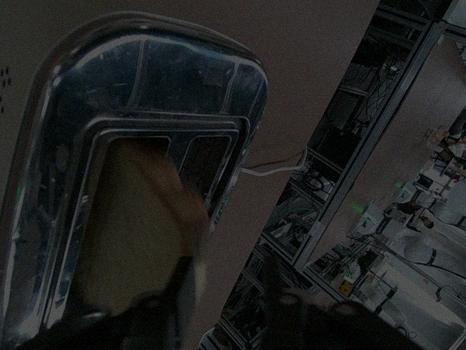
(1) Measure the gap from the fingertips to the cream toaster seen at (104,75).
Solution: 107 millimetres in a straight line.
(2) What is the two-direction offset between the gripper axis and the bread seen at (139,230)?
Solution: Approximately 45 millimetres to the left and 21 millimetres up.
